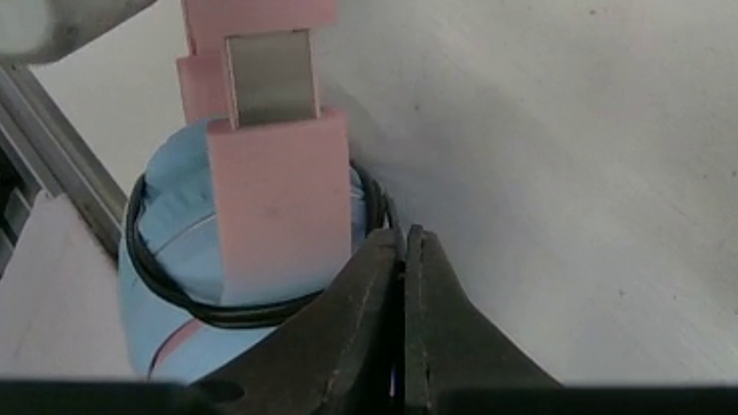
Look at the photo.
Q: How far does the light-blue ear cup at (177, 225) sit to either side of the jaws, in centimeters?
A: Left by 5.6 cm
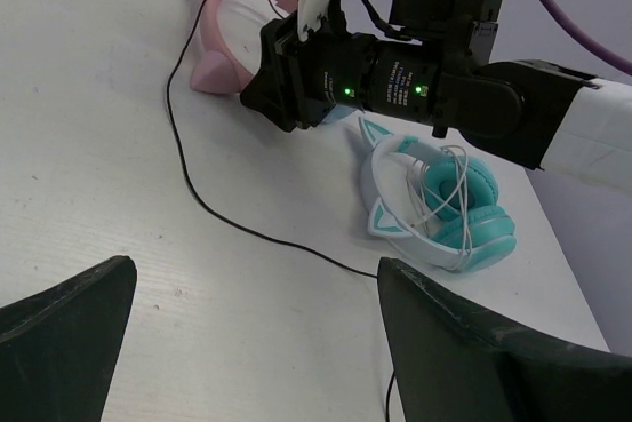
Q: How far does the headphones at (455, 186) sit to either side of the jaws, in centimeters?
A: Right by 22.1 cm
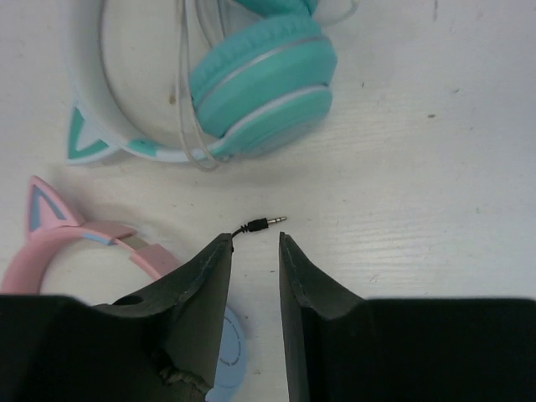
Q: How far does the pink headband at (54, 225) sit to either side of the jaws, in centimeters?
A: Left by 14.9 cm
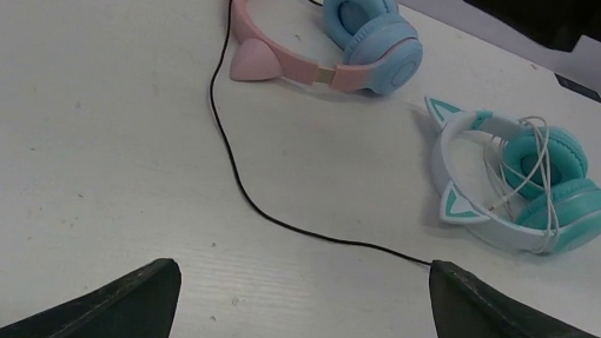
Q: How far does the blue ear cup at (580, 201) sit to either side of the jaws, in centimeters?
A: Right by 25.8 cm
